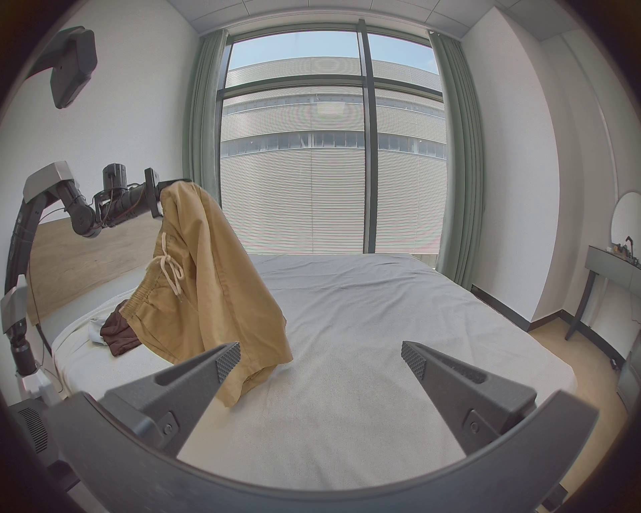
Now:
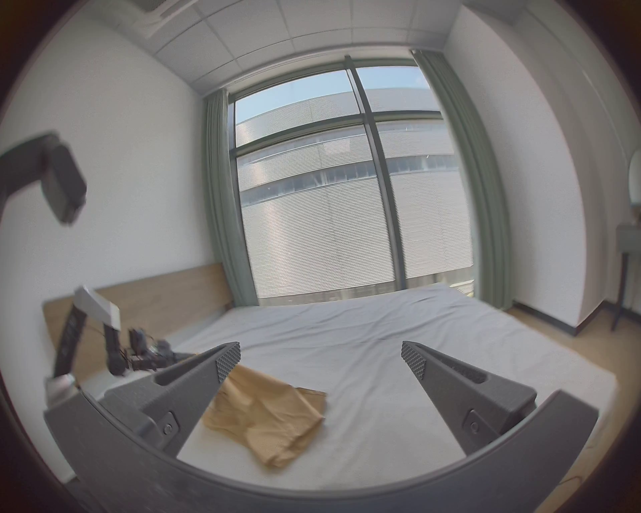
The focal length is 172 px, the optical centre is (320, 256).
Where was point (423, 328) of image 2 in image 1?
[383, 284]
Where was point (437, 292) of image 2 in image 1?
[402, 259]
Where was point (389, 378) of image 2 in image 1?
[346, 321]
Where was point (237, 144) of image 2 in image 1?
[227, 86]
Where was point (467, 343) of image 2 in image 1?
[425, 303]
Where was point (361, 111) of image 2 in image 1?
[362, 75]
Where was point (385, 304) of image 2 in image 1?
[351, 261]
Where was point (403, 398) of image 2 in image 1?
[358, 339]
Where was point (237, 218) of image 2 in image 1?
[214, 159]
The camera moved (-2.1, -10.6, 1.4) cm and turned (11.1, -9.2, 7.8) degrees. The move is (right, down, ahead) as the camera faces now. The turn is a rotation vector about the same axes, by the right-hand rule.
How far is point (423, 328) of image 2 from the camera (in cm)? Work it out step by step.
Match in image 1: (383, 284)
Lens distortion: too large to triangulate
Estimated depth ≈ 73.2 cm
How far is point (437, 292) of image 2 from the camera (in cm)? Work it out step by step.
Match in image 1: (402, 259)
Lens distortion: too large to triangulate
Estimated depth ≈ 111.4 cm
